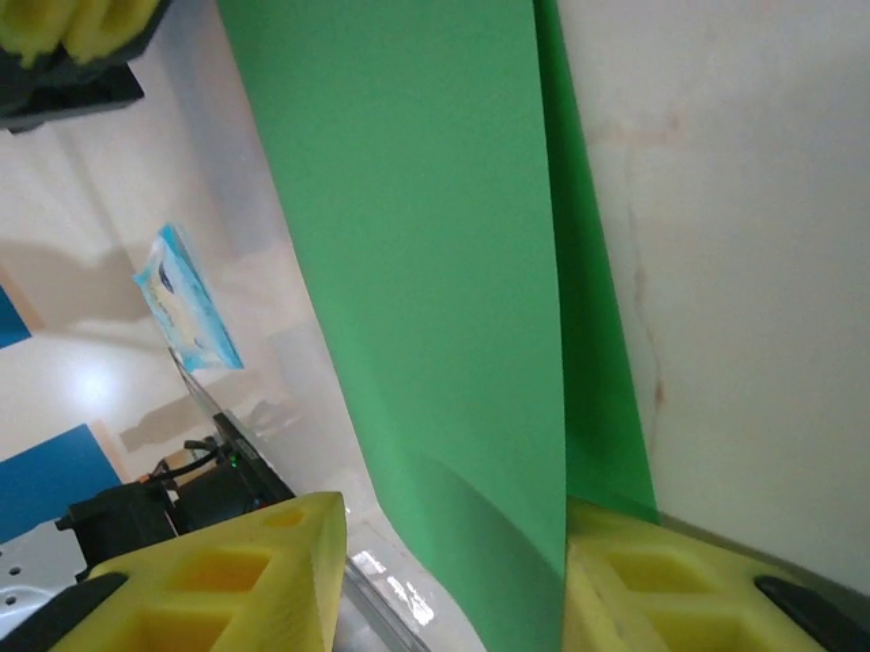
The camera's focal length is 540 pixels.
Prompt: I want to know the distance between the gripper fingertips and the green sheet at [397, 107].
[A] 0.02 m [B] 0.07 m [C] 0.04 m
Response: B

